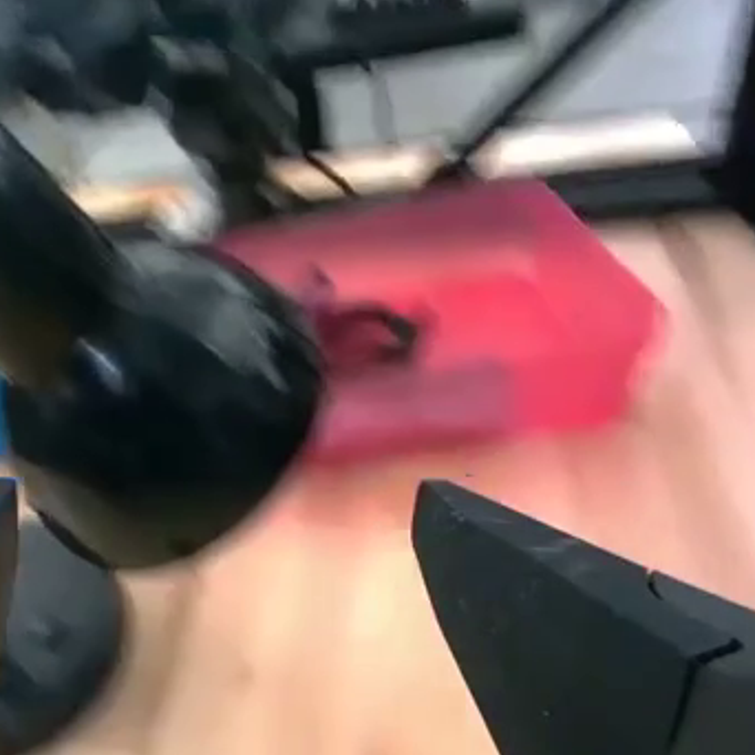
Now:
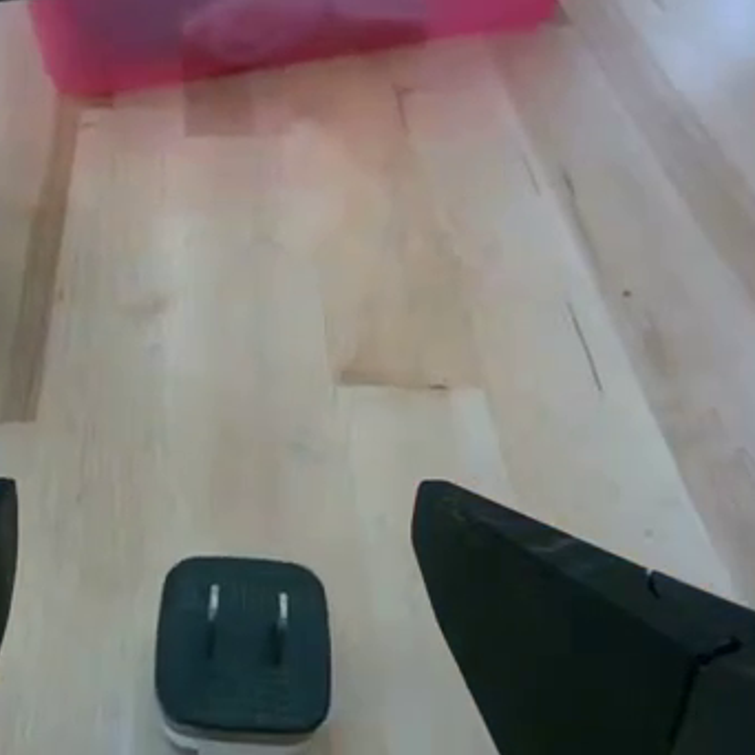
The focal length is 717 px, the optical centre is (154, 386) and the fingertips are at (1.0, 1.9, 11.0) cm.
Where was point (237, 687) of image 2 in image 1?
out of view
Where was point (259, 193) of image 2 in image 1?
[341, 581]
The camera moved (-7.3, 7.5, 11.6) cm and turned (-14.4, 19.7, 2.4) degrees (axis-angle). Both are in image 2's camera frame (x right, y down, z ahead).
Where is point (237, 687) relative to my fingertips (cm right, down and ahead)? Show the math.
In image 1: out of view, so can't triangulate
Estimated depth: about 13.2 cm
Right of the camera = (x - centre x) * depth / focal length = (237 - 154) * 13.2 / 717 = 1.5 cm
Down from the camera = (y - centre y) * depth / focal length = (687 - 386) * 13.2 / 717 = 5.5 cm
From the fingertips = (right, down, depth) - fingertips = (1.5, 5.5, 13.2) - (1.0, 1.9, 11.0) = (0.5, 3.6, 2.2) cm
Would the fingertips close on that exact spot? no
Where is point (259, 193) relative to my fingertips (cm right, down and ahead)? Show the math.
In image 1: (341, 581)
Lens distortion: small
With the camera's turn undone = (341, 581) rotated by (14.4, -19.7, -2.4) degrees = (91, 389)
Parallax in y = 389 - 193 = 196 px
Pixels from centre = 389 - 386 = 3 px
Depth = (focal length * move down - pixels from centre * move ahead) / parallax = (717 * 7.5 - 3 * 11.6) / 196 = (5377.5 - 34.8) / 196 = 5342.7 / 196 = 27.3 cm
Right of the camera = (x - centre x) * depth / focal length = (259 - 154) * 27.3 / 717 = 4.0 cm
Down from the camera = (y - centre y) * depth / focal length = (193 - 386) * 27.3 / 717 = -7.3 cm
From the fingertips = (right, down, depth) - fingertips = (4.0, -7.3, 27.3) - (1.0, 1.9, 11.0) = (3.0, -9.2, 16.3) cm
Would the fingertips close on that exact spot? no
